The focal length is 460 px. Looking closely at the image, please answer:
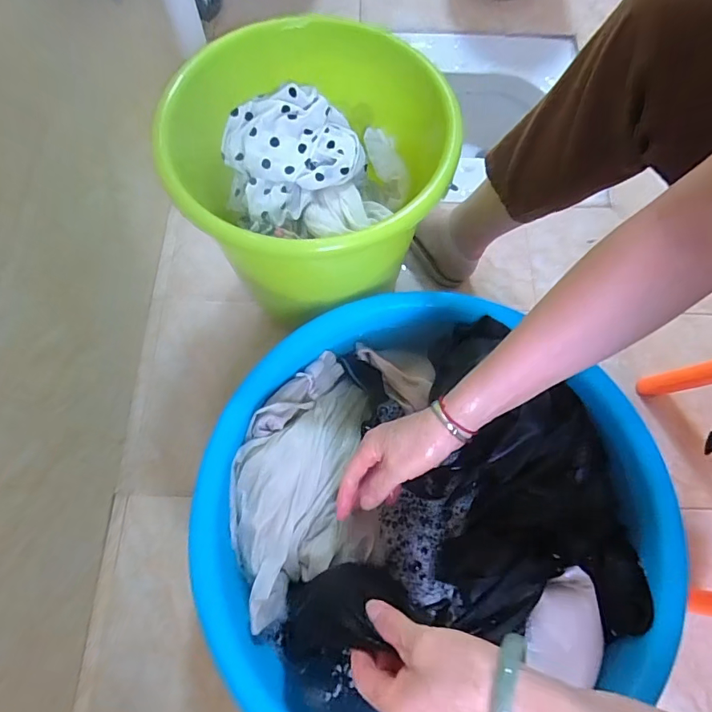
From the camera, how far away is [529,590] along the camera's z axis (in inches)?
17.91

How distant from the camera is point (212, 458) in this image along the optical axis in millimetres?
507

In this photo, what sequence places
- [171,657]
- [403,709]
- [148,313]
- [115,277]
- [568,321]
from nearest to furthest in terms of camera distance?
[403,709]
[568,321]
[171,657]
[115,277]
[148,313]

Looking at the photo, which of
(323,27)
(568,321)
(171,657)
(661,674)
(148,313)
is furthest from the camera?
(148,313)

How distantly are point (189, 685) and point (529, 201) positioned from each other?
2.354 ft

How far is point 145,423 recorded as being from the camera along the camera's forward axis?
26.38 inches

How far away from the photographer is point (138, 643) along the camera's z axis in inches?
23.15

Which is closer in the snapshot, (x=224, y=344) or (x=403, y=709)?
(x=403, y=709)

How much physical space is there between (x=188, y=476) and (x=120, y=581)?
0.509 feet

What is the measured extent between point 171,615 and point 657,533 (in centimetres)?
59.3

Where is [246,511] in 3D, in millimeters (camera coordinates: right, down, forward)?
(-113, 160, 475)

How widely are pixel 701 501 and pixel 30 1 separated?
100.1cm

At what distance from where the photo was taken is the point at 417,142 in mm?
675

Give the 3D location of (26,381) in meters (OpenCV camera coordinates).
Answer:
(-0.332, 0.025, 0.466)

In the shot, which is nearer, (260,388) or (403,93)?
(260,388)

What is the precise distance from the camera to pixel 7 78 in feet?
1.52

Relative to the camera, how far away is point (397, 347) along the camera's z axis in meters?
0.59

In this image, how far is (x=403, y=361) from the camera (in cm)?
59.0

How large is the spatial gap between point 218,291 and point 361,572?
48.8cm

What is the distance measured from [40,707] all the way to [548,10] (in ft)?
4.95

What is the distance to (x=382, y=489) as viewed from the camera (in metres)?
0.42

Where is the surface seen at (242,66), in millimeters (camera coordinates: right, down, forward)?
(-144, -366, 585)

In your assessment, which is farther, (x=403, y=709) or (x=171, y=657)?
(x=171, y=657)
